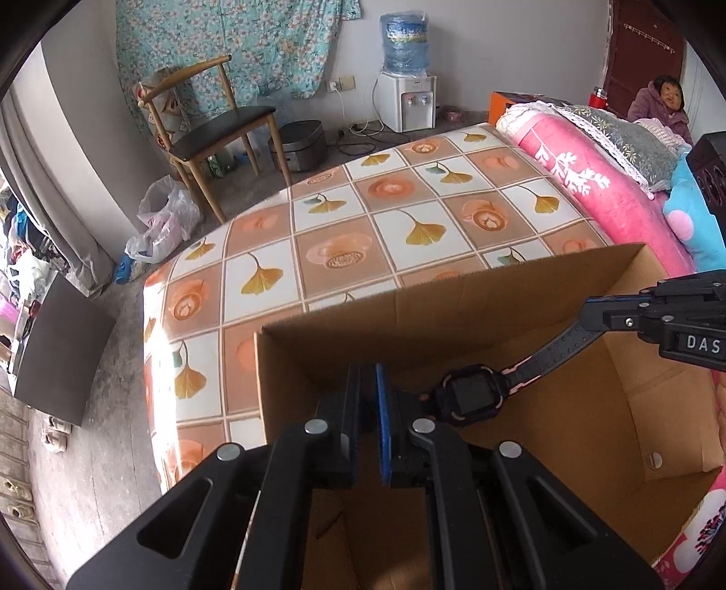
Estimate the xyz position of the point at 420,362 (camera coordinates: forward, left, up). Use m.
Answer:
(0.224, -0.048, -0.048)

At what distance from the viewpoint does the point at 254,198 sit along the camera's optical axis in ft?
3.893

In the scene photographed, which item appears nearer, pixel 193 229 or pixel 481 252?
pixel 481 252

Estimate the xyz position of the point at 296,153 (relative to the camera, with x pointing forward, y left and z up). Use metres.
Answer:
(1.135, 0.307, 0.703)

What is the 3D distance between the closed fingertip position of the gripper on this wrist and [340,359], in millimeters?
58

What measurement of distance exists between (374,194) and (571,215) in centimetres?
28.8

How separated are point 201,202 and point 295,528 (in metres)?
1.478

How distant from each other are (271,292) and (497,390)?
240mm

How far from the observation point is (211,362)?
25.4cm

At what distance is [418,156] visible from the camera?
408 millimetres

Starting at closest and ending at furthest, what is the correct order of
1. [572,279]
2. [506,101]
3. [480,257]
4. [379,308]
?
[379,308]
[572,279]
[480,257]
[506,101]

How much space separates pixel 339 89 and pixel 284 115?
361 mm

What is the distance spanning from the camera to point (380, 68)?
1.199m

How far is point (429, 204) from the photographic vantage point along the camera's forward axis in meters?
0.342

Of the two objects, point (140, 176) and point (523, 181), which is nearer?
point (523, 181)

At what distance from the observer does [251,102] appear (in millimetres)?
1181

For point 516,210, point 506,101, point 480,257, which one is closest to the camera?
point 480,257

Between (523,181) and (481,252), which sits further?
(523,181)

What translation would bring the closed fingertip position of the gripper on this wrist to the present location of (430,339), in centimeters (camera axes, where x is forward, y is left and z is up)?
(6.5, -4.9, 1.0)

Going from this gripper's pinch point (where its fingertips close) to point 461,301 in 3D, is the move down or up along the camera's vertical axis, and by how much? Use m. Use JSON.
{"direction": "up", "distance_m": 0.037}

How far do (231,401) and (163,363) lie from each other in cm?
11.5

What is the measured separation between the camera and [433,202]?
343 mm

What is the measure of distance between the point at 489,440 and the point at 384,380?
0.497ft

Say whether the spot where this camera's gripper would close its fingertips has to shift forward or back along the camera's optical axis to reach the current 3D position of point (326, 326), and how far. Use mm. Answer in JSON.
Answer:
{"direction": "forward", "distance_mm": 22}

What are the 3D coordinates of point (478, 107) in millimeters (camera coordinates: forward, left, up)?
(1493, -825, 1409)

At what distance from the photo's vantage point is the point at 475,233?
308mm

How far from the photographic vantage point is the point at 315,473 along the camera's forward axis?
0.222 feet
